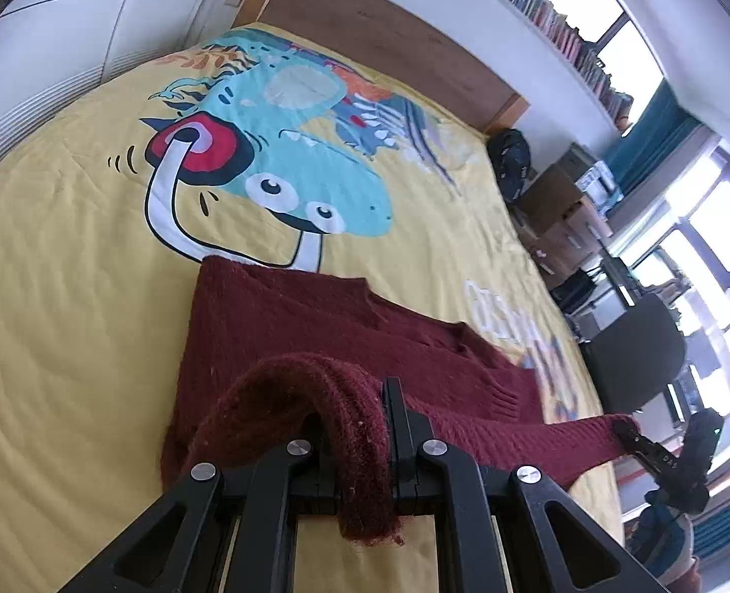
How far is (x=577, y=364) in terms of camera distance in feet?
2.470

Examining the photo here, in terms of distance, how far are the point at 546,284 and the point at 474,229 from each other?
1466mm

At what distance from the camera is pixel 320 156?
0.615m

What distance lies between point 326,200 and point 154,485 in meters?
0.482

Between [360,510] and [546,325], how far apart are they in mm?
856

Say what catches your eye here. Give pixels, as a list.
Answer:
- yellow dinosaur-print bedspread [57, 277]
- dark red knitted sweater [341, 318]

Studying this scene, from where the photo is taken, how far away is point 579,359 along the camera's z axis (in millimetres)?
783

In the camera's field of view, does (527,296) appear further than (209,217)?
Yes

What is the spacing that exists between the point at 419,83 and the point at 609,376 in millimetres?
1662

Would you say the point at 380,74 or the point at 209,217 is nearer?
the point at 209,217

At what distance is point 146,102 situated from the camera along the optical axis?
439mm

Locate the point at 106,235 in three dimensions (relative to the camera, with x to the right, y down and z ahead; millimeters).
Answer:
(-301, -73, 267)

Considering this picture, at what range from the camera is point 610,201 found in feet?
5.108

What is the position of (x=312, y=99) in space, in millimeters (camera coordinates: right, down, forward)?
(-164, -624, 838)

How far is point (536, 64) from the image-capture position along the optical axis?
1216 mm

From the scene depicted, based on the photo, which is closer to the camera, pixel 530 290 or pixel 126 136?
pixel 126 136

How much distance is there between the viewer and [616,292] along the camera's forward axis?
1274 mm

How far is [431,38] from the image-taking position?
1.167 metres
